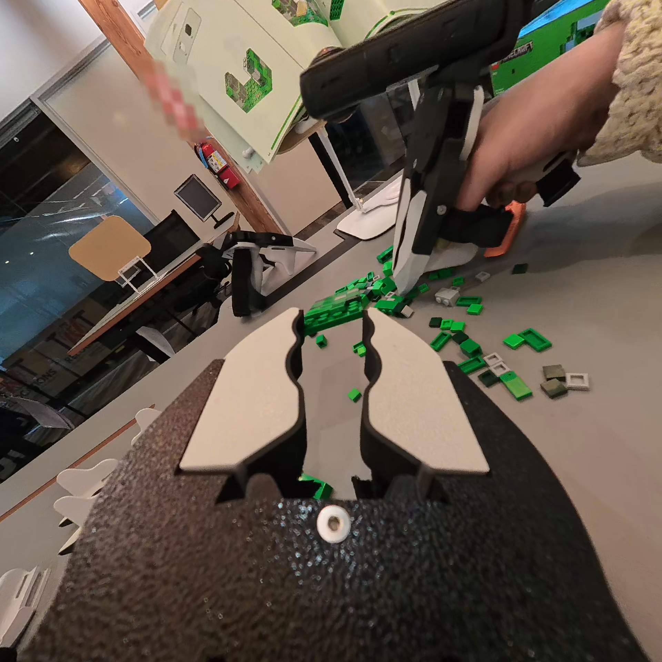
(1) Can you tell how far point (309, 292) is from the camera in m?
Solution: approximately 0.38m
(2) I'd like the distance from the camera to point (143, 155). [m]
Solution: approximately 2.98m
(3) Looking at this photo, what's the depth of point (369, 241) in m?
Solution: approximately 0.39m
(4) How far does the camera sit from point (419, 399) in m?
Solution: approximately 0.08m
